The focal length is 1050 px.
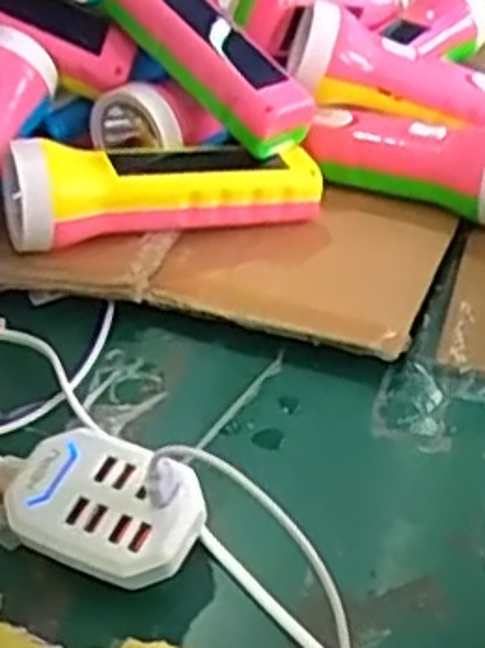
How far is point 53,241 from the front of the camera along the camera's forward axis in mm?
526

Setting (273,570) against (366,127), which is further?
(366,127)

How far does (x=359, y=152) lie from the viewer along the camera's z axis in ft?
1.947

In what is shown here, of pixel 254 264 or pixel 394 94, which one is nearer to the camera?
pixel 254 264

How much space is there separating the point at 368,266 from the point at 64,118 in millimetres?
192

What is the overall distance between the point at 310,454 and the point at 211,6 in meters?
0.289

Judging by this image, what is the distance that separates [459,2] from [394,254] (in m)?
0.246

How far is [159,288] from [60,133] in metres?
0.137

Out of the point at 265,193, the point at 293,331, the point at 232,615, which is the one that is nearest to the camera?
the point at 232,615

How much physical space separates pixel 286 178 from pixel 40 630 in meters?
0.281

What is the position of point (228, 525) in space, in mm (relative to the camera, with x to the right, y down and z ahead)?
(-6, 79, 406)

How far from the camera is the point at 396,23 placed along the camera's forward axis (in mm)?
714

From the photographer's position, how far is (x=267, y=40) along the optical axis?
61.3 centimetres

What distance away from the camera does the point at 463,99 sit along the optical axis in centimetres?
60.8

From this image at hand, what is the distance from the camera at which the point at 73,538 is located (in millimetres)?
388

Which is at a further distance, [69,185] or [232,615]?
[69,185]

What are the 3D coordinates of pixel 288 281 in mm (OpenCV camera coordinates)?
(23, -21, 539)

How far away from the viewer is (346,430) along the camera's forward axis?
469 millimetres

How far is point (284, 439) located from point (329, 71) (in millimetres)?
230

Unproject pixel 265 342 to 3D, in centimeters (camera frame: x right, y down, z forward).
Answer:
(1.1, 0.9, 50.6)

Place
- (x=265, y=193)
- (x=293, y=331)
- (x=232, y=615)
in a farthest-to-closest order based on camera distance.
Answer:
(x=265, y=193), (x=293, y=331), (x=232, y=615)

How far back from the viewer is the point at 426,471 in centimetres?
44.9

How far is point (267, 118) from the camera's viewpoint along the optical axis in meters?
0.546
